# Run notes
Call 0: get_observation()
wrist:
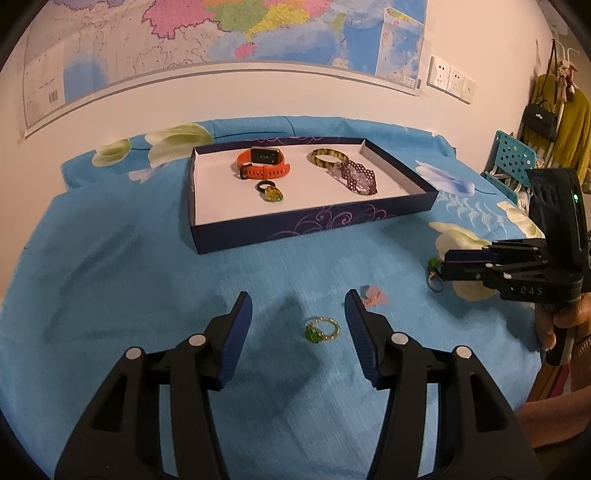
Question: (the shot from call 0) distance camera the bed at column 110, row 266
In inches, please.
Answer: 6.1 in

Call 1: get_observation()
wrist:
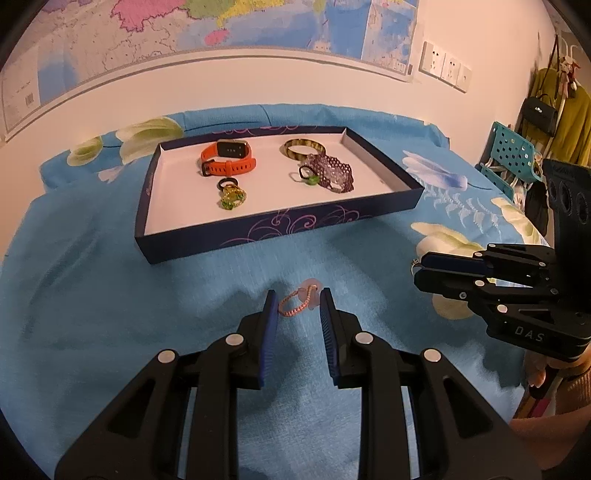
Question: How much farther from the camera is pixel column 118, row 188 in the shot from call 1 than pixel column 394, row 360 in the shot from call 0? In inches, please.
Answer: 5.9 in

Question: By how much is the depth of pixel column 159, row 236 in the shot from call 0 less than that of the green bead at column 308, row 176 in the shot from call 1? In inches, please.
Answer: 2.5 in

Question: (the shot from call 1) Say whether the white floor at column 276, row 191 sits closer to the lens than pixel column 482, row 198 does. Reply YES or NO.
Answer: YES

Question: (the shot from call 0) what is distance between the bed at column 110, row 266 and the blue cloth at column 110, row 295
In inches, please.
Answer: 1.3 in

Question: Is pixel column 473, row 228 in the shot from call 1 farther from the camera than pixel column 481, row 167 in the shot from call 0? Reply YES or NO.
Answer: NO

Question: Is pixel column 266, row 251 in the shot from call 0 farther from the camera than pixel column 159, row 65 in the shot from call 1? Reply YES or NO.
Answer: NO

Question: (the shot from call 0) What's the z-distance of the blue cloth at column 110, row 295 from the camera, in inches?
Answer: 5.4 in

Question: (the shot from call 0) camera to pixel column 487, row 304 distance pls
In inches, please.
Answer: 6.5 in

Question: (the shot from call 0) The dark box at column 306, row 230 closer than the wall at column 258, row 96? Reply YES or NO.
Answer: YES

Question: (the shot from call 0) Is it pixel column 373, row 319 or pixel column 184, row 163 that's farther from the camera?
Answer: Pixel column 184, row 163

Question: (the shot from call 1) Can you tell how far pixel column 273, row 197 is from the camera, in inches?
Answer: 9.2 in

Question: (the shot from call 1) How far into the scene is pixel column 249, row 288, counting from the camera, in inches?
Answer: 6.3 in

